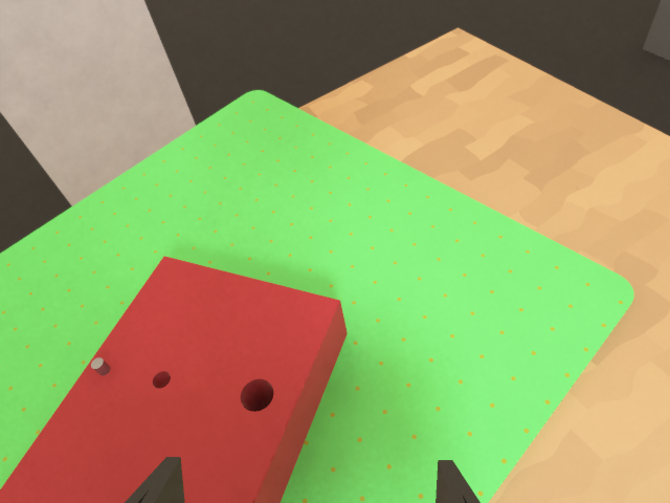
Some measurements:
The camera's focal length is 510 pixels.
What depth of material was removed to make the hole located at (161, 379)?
Approx. 0.7 cm.
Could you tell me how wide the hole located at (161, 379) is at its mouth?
Approx. 0.7 cm.
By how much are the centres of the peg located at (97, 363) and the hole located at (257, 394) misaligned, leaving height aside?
Approx. 6.5 cm.
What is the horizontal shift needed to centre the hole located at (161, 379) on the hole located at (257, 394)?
Approx. 3.9 cm.
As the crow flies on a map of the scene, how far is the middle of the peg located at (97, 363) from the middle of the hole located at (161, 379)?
Approx. 2.5 cm.
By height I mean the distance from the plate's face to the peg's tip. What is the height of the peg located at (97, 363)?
Approx. 0.6 cm.
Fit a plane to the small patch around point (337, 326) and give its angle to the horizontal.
Approx. 90°.
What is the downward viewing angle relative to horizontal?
Approx. 51°.
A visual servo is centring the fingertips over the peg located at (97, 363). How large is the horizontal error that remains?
Approx. 10.2 cm.
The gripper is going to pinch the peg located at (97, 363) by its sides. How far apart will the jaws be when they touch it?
Approx. 0.5 cm.
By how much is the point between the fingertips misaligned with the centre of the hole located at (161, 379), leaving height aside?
Approx. 7.8 cm.
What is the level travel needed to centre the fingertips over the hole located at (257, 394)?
Approx. 4.5 cm.
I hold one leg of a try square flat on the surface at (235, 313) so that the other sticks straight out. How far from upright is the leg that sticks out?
Approx. 0°.
